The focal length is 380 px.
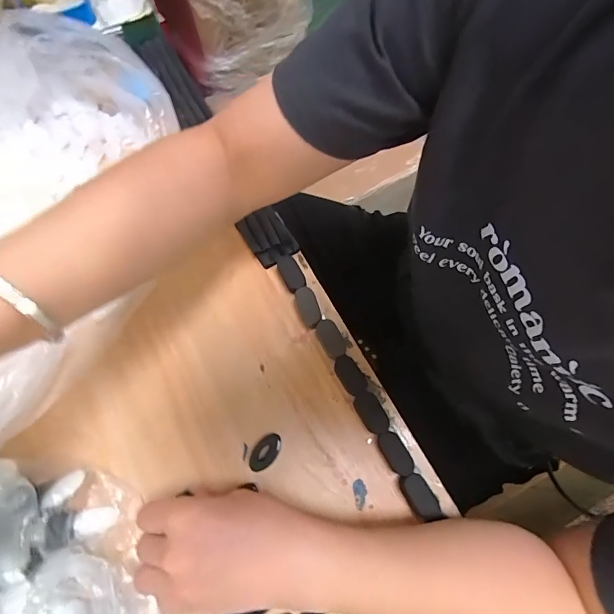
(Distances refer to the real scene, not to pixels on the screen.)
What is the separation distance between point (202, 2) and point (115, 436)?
1157 mm

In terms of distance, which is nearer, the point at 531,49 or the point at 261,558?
the point at 531,49

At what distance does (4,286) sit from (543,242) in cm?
26.1

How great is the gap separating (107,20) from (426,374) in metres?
0.575

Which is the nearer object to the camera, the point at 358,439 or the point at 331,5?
the point at 358,439

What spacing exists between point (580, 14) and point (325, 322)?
0.254m

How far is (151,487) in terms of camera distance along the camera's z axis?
1.041ft

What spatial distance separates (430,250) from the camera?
0.961 ft

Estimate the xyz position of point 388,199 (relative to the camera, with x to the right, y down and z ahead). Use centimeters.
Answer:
(12.7, -16.7, 58.5)

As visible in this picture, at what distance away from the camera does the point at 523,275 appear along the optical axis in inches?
9.23

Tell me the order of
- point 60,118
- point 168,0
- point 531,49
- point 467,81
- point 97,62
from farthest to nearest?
1. point 168,0
2. point 60,118
3. point 97,62
4. point 467,81
5. point 531,49

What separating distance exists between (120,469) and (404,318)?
0.341 metres

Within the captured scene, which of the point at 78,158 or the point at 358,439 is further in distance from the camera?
the point at 78,158

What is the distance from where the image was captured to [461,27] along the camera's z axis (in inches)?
7.15

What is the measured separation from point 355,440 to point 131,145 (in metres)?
0.400

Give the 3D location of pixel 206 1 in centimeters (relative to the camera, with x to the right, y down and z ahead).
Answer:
(-27.2, -82.8, 102.1)

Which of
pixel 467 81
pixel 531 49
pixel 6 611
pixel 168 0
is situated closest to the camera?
pixel 531 49

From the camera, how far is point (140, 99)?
0.401m

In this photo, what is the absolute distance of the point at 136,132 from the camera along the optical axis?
0.426m

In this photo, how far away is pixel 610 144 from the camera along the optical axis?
16.2 cm

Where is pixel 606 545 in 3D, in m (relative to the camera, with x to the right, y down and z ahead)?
(0.186, 0.148, 0.234)

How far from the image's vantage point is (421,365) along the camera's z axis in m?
0.454

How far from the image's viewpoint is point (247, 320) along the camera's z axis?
0.368 metres
